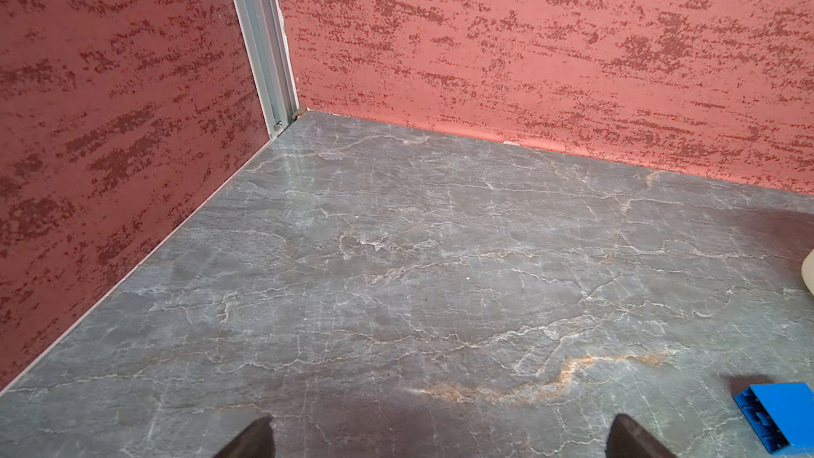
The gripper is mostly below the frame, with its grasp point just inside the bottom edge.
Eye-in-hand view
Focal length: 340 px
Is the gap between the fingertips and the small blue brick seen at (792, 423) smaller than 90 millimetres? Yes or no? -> No.
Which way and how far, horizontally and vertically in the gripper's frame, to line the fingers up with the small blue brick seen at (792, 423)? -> 197 millimetres to the right, then 80 millimetres down.
